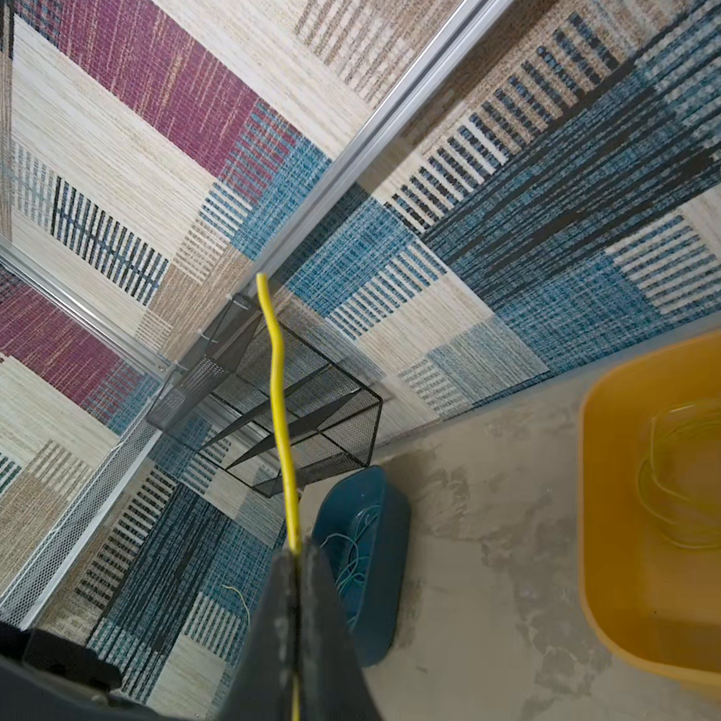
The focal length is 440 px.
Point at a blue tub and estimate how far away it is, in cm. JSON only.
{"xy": [384, 536], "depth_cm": 57.9}
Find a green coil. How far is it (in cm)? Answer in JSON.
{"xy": [343, 549], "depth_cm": 70.6}
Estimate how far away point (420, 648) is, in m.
0.492
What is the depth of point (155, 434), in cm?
83.9
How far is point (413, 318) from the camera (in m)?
0.649
